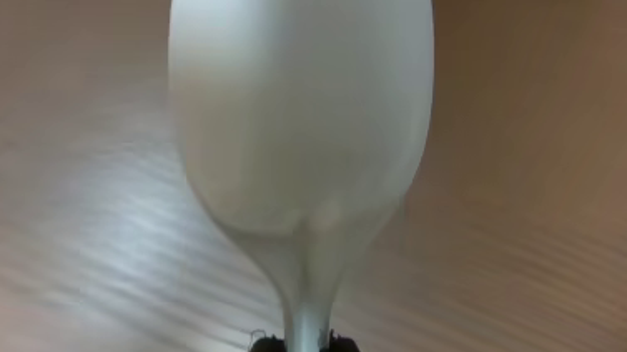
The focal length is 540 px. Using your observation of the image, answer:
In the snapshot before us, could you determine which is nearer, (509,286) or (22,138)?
(22,138)

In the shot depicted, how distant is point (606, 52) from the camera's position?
7.39 inches

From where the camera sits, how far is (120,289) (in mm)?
196

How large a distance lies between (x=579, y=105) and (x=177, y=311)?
0.536ft

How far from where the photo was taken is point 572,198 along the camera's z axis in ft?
0.664

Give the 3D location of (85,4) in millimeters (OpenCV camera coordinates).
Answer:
(-72, -54, 168)

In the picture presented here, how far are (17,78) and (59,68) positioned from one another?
1.4cm

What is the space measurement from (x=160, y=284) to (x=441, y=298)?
4.19 inches

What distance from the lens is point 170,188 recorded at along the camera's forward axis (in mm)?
187

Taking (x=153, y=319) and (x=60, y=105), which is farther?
(x=153, y=319)

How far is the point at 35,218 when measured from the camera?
0.608 feet

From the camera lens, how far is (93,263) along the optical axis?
0.192 m

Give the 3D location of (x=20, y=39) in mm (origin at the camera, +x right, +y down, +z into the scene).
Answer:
(-93, -44, 168)

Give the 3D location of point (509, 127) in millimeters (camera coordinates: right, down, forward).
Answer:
(69, -17, 192)

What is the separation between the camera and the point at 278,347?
89mm

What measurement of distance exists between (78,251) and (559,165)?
17.6 centimetres

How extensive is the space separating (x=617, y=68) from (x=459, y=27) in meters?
0.059

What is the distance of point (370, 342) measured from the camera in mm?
212

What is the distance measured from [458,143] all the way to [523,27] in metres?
0.044

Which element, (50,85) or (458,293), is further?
(458,293)

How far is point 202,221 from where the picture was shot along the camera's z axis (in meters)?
0.191
